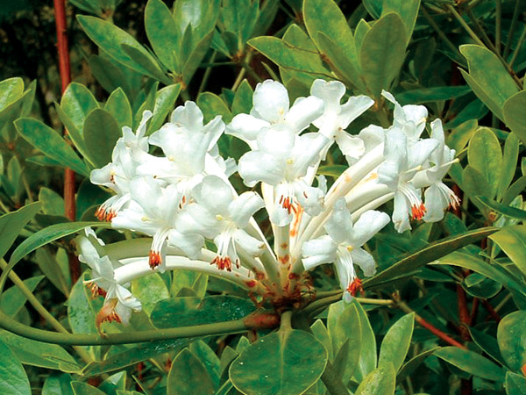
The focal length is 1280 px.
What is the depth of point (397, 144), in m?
0.45
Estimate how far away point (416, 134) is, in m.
0.48
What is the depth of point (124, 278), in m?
0.48
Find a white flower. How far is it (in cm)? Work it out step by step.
Position in the image: (122, 168)
Edge pixels: (101, 219), (145, 111)
Apparent span = sqrt((145 - 101)**2 + (219 - 111)**2) = 117 px
True span ~ 4.5 cm
Distance from the camera = focal length * true span / apparent span = 1280 * 4.5 / 117 = 49.2 cm
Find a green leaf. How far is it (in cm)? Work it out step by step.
Position in the image: (427, 255)
Edge pixels: (364, 285), (494, 227)
Apparent span = sqrt((494 - 364)**2 + (285 - 227)**2) = 142 px
True span ~ 5.0 cm
Distance from the camera = focal length * true span / apparent span = 1280 * 5.0 / 142 = 45.1 cm
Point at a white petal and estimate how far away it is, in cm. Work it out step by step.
Position in the image: (270, 101)
Edge pixels: (267, 80), (273, 122)
Apparent span = sqrt((273 - 267)**2 + (122 - 80)**2) = 42 px
True span ~ 1.6 cm
Distance from the camera = focal length * true span / apparent span = 1280 * 1.6 / 42 = 48.8 cm
